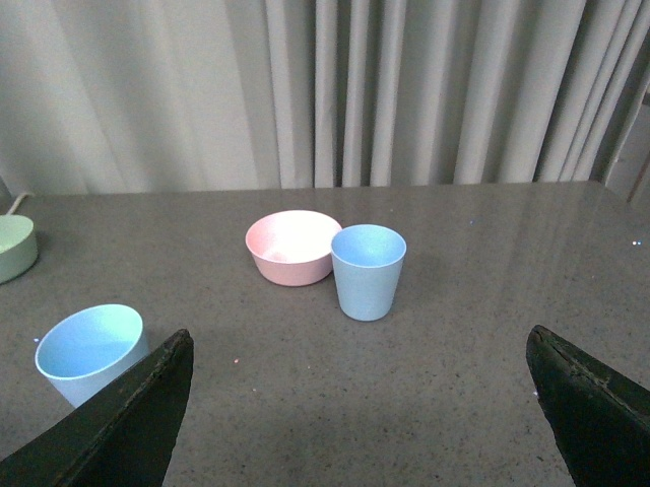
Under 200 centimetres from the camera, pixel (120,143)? yep
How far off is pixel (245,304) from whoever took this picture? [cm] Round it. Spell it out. forty-seven centimetres
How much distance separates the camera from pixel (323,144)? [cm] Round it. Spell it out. sixty-seven centimetres
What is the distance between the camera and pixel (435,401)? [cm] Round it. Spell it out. thirty-five centimetres
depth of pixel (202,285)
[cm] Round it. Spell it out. fifty centimetres
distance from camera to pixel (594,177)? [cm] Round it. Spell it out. seventy-two centimetres
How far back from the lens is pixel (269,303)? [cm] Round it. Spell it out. forty-seven centimetres
